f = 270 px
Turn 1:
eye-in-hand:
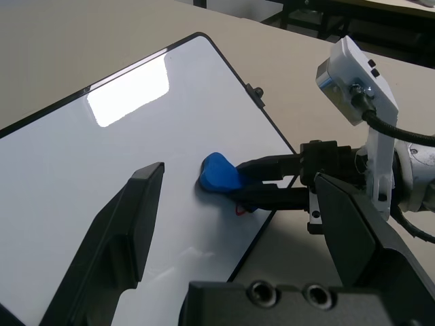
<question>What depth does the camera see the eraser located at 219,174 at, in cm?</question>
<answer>28.5</answer>
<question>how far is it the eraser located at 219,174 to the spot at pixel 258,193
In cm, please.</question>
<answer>4.5</answer>
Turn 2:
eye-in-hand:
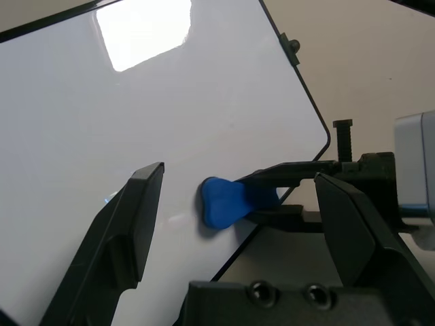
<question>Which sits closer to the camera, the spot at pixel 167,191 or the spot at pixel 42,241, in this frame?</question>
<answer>spot at pixel 42,241</answer>
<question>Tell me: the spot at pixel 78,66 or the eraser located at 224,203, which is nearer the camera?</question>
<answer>spot at pixel 78,66</answer>
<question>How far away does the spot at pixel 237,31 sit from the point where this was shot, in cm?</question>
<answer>28.6</answer>
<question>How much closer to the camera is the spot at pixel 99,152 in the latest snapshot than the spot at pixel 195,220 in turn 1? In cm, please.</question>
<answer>6.9</answer>
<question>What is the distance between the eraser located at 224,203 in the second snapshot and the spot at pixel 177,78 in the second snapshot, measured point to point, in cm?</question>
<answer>11.9</answer>
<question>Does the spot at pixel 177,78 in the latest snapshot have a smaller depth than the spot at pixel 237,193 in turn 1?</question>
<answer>Yes.</answer>
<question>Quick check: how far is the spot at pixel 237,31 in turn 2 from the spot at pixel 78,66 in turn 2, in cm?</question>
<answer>16.7</answer>
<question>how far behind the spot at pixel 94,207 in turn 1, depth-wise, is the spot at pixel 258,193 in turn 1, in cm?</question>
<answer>4.3</answer>
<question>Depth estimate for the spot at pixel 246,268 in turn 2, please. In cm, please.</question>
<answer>26.4</answer>
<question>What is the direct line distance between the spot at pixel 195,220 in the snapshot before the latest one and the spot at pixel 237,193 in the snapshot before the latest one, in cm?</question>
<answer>5.2</answer>
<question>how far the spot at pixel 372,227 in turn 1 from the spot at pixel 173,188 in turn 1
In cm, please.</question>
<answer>20.7</answer>
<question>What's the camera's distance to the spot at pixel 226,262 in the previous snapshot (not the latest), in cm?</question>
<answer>27.6</answer>
